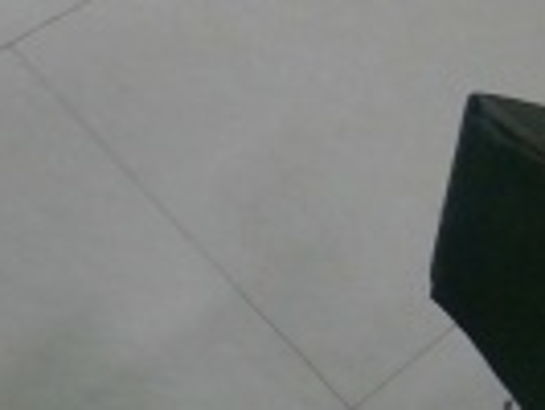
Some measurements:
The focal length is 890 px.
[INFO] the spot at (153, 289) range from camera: 14.5 centimetres
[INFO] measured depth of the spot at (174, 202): 15.5 centimetres
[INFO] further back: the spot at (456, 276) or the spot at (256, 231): The spot at (256, 231)
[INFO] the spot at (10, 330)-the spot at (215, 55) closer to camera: The spot at (10, 330)
